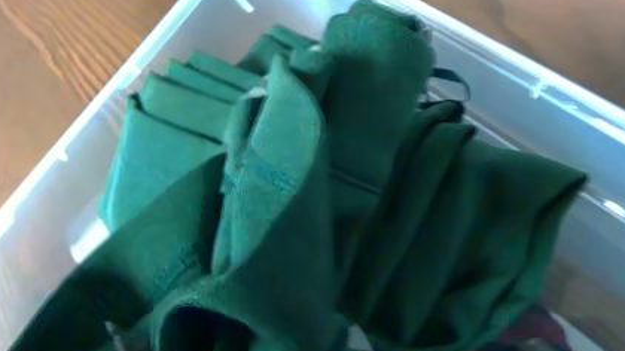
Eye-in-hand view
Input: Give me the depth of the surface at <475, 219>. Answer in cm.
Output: 14.7
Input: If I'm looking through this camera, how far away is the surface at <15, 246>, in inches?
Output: 9.1
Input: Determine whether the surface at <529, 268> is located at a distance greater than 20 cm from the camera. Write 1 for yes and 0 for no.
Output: 0
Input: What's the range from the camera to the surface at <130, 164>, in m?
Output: 0.181
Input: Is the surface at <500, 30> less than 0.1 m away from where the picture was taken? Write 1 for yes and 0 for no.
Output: 0
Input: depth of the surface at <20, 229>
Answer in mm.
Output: 229
